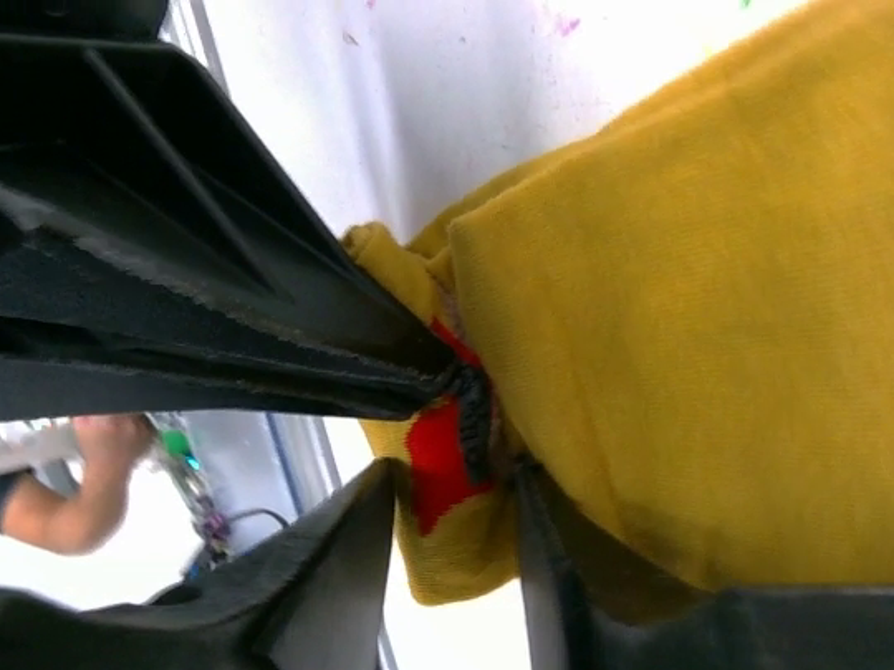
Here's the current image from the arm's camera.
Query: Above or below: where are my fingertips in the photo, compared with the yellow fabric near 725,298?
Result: In the photo, the fingertips are below the yellow fabric near 725,298.
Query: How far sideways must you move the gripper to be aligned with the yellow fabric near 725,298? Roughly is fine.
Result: 4 cm right, roughly.
